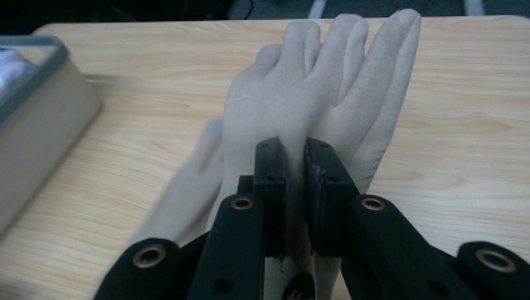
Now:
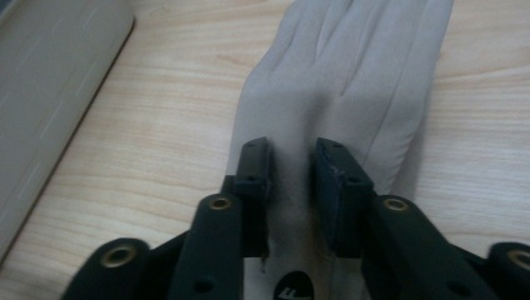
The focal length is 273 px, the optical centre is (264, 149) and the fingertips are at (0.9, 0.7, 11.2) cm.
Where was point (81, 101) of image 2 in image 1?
[52, 163]
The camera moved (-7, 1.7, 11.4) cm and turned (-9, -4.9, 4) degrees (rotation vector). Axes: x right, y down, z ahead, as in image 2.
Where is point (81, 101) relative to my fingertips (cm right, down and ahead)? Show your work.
Same point in image 1: (52, 163)
Lens distortion: small
Corrected for the turn = (52, 163) rotated by (9, 4.9, -4) degrees = (87, 134)
Shift in y = 134 − 101 = 33 px
Pixels from centre = 134 − 149 = -15 px
Depth = (focal length × move down − pixels from centre × move ahead) ÷ shift = (273 × 1.7 − (-15) × 11.4) ÷ 33 = (464.1 − (-171)) ÷ 33 = 635.1 ÷ 33 = 19.2 cm
Right of the camera = (x − centre x) × depth ÷ focal length = (81 − 264) × 19.2 ÷ 273 = -12.9 cm
Down from the camera = (y − centre y) × depth ÷ focal length = (101 − 149) × 19.2 ÷ 273 = -3.4 cm
Offset = (right, down, depth) − fingertips = (-12.9, -3.4, 19.2) − (0.9, 0.7, 11.2) = (-13.8, -4.1, 8.0) cm
Is that point where the fingertips would close? no
